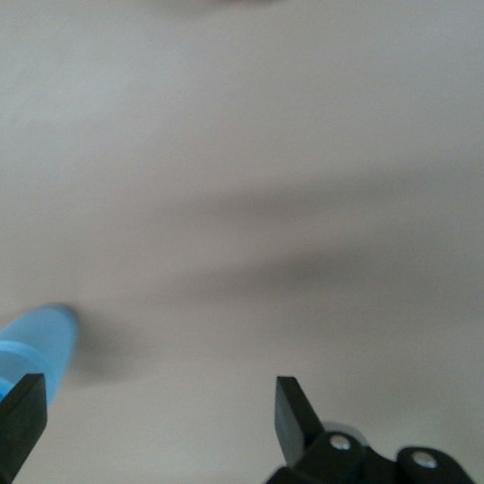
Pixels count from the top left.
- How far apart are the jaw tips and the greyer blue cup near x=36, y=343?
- about 22.0 cm
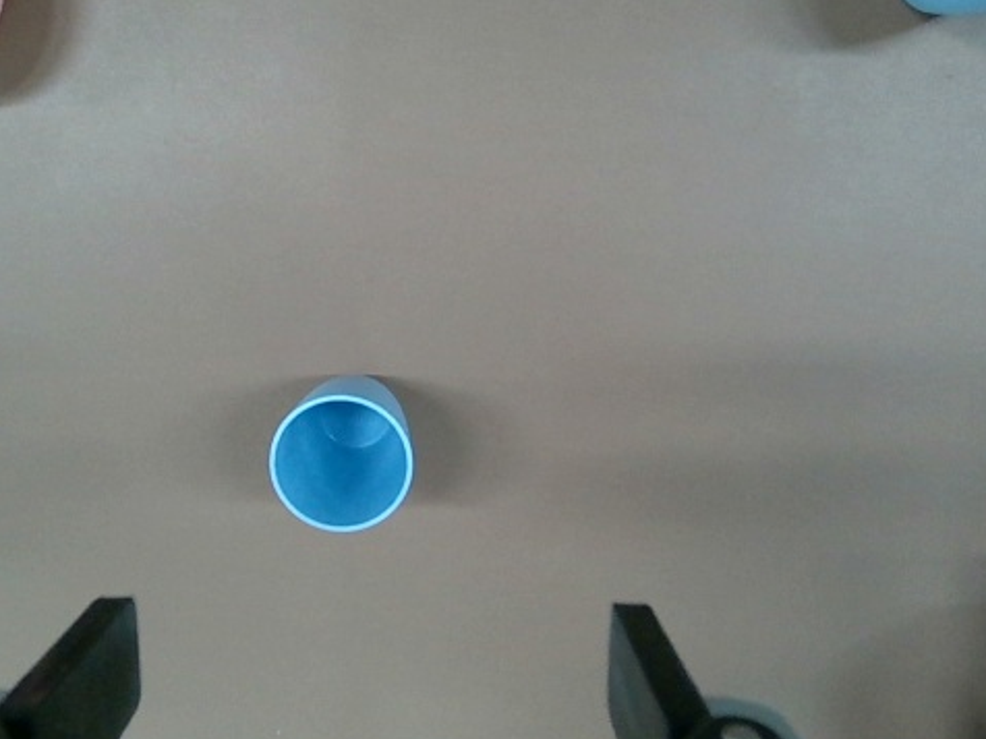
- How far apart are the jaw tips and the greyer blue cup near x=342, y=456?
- about 37.1 cm
